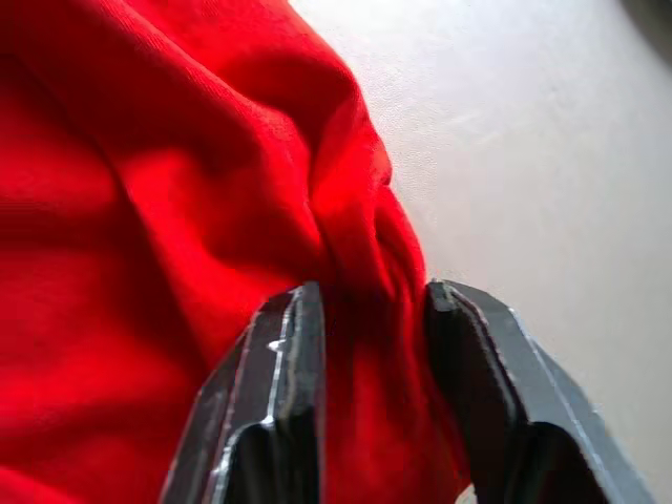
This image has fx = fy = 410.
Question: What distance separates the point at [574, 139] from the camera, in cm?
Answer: 17.1 centimetres

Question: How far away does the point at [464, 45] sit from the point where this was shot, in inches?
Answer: 5.9 inches

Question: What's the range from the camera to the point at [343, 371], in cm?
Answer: 9.6 centimetres

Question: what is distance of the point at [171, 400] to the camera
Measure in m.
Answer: 0.089 metres

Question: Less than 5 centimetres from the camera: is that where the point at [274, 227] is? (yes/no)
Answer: no

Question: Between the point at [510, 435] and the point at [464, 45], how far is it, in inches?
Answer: 5.4 inches

